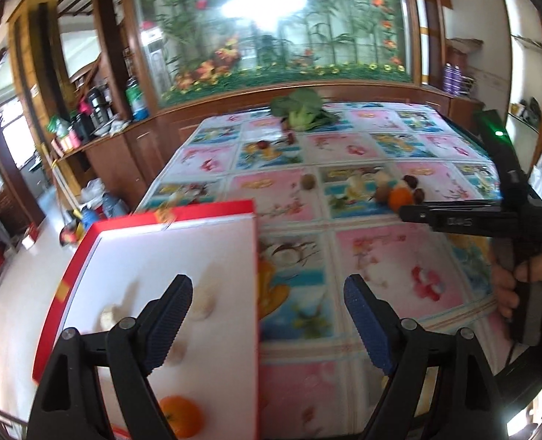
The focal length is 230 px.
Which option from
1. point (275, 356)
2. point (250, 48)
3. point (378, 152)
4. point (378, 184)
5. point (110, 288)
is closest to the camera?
point (275, 356)

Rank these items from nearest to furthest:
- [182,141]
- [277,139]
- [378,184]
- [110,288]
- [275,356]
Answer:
[275,356] < [110,288] < [378,184] < [277,139] < [182,141]

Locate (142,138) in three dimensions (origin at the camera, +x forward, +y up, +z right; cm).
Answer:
(123.4, 52.7, -82.8)

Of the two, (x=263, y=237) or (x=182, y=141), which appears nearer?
(x=263, y=237)

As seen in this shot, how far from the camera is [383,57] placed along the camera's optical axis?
1.055 metres

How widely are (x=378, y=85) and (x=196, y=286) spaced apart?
57.47 inches

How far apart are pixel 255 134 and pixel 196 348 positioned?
18.95 inches

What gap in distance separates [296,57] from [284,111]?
3.135ft

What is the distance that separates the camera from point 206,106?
3.924 feet

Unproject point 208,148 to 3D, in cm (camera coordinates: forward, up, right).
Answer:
(48.3, 16.1, -14.0)

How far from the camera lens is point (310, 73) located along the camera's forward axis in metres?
1.142

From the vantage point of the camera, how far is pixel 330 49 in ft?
3.477

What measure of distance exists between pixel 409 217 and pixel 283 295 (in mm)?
160

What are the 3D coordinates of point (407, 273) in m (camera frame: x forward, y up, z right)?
(0.197, -0.055, 0.139)

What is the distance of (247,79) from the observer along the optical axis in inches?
46.21

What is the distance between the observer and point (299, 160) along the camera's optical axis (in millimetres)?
390

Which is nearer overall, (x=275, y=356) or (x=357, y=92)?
(x=275, y=356)

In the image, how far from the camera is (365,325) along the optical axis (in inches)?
3.18

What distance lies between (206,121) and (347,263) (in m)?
0.631

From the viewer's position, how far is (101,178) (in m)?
1.325

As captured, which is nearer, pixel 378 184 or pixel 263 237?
pixel 263 237

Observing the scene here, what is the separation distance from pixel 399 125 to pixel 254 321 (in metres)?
0.569

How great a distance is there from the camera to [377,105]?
1.867 feet
